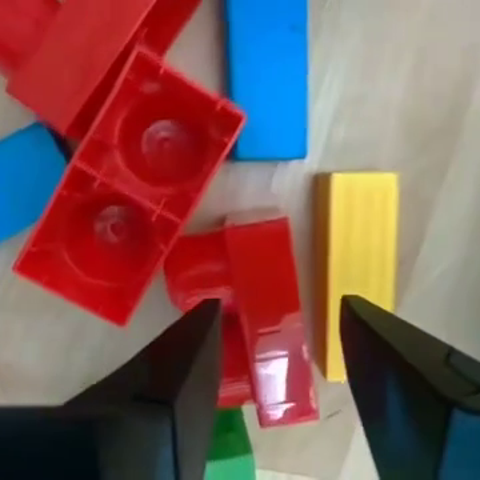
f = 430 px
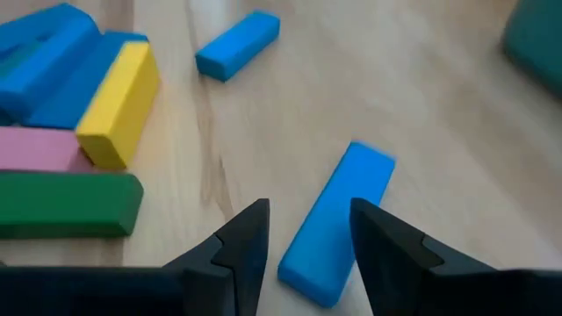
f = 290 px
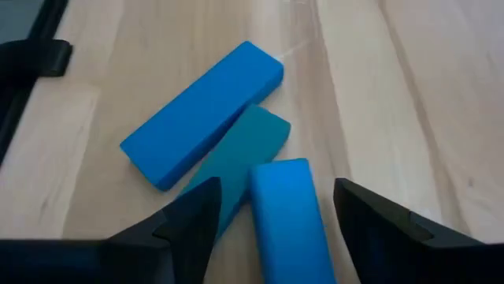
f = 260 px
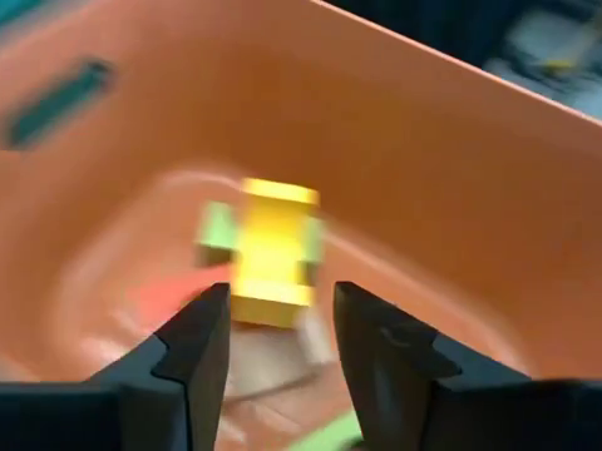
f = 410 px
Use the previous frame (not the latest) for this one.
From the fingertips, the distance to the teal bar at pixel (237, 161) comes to 21 mm.
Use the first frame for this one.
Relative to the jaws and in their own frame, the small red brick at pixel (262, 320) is 3 mm left, 9 mm down and 13 mm forward.
